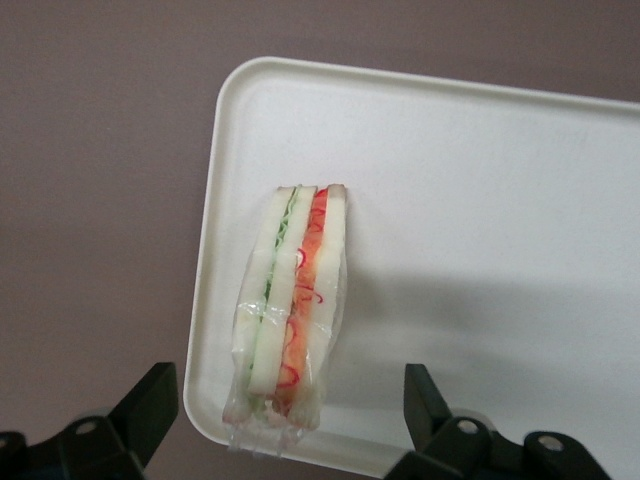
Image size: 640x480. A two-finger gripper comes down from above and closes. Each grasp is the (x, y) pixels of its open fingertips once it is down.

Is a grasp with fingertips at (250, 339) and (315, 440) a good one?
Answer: No

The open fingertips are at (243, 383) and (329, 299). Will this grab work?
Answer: No

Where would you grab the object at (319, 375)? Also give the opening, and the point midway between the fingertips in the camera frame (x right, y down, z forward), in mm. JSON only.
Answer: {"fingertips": [[226, 316], [346, 321]], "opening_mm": 63, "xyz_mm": [-19, 38, 200]}

